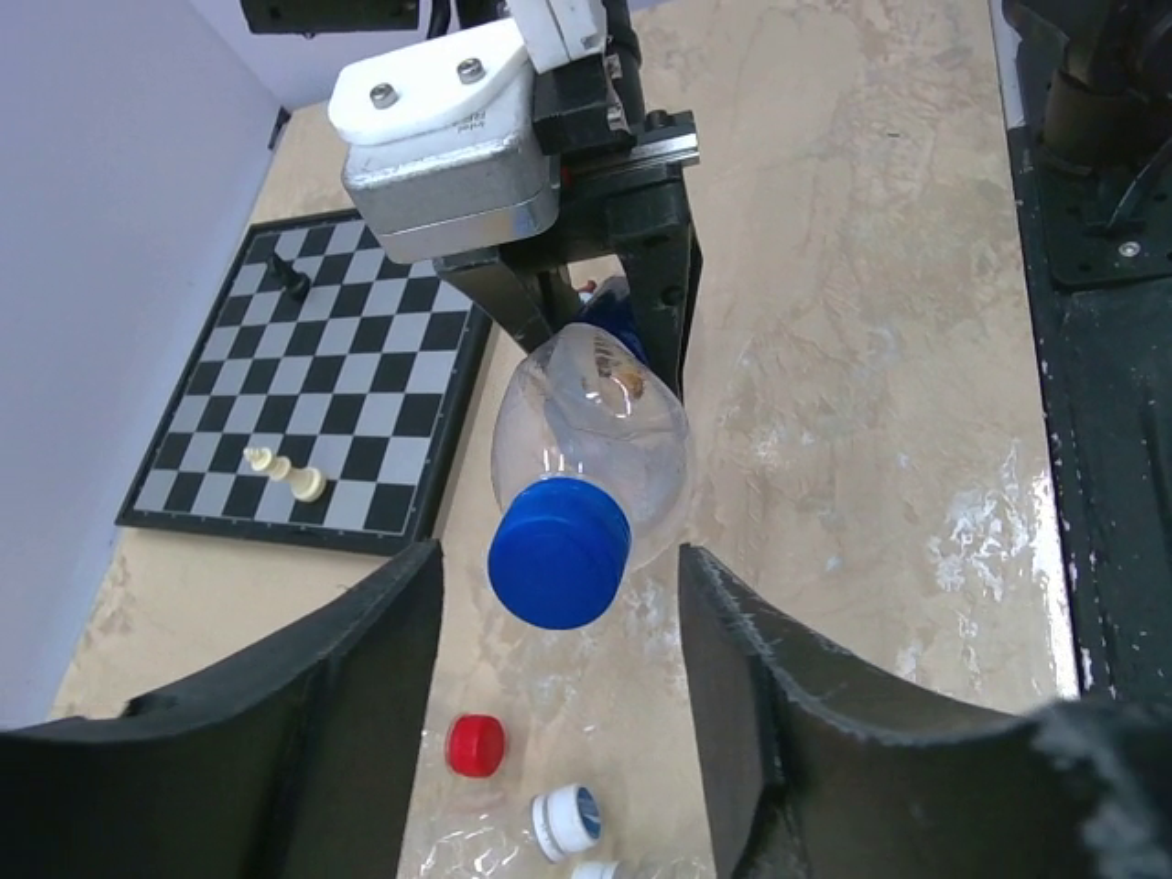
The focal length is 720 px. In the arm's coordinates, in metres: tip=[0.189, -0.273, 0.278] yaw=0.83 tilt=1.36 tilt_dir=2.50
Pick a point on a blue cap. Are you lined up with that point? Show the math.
Blue cap: at (559, 550)
Where the gripper would land, going straight down: (568, 570)
Error right in the image ≈ -0.001 m
Error up in the image ≈ 0.004 m
Image right, in the arm's axes = (cos(yaw), sin(yaw)) = (cos(0.83), sin(0.83)) = (0.675, 0.738)
Image up, in the arm's axes = (-sin(yaw), cos(yaw)) = (-0.738, 0.675)
Move = error right × image right + error up × image up = -0.001 × (0.675, 0.738) + 0.004 × (-0.738, 0.675) = (-0.004, 0.002) m
Goal = tip + move = (0.189, -0.273) + (-0.004, 0.002) = (0.185, -0.271) m
Distance to move = √((-0.004)² + 0.002²) = 0.004 m
Lined up (within 0.02 m)? 0.004 < 0.02, so yes
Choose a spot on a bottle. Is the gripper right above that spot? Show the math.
Bottle: at (592, 440)
Where the gripper would land, going straight down: (568, 570)
Error right in the image ≈ -0.003 m
Error up in the image ≈ 0.042 m
Image right, in the arm's axes = (cos(yaw), sin(yaw)) = (cos(0.83), sin(0.83)) = (0.675, 0.738)
Image up, in the arm's axes = (-sin(yaw), cos(yaw)) = (-0.738, 0.675)
Move = error right × image right + error up × image up = -0.003 × (0.675, 0.738) + 0.042 × (-0.738, 0.675) = (-0.033, 0.026) m
Goal = tip + move = (0.189, -0.273) + (-0.033, 0.026) = (0.156, -0.247) m
Distance to move = √((-0.033)² + 0.026²) = 0.042 m
Lined up (within 0.02 m)? 0.042 ≥ 0.02, so no
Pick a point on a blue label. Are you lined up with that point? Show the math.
Blue label: at (588, 806)
Where the gripper would land, going straight down: (568, 570)
Error right in the image ≈ -0.094 m (as if seen from straight overhead; perspective puts the point's pixel right of the landing spot)
Error up in the image ≈ -0.039 m
Image right, in the arm's axes = (cos(yaw), sin(yaw)) = (cos(0.83), sin(0.83)) = (0.675, 0.738)
Image up, in the arm's axes = (-sin(yaw), cos(yaw)) = (-0.738, 0.675)
Move = error right × image right + error up × image up = -0.094 × (0.675, 0.738) + (-0.039) × (-0.738, 0.675) = (-0.035, -0.096) m
Goal = tip + move = (0.189, -0.273) + (-0.035, -0.096) = (0.154, -0.369) m
Distance to move = √((-0.035)² + (-0.096)²) = 0.102 m
Lined up (within 0.02 m)? 0.102 ≥ 0.02, so no
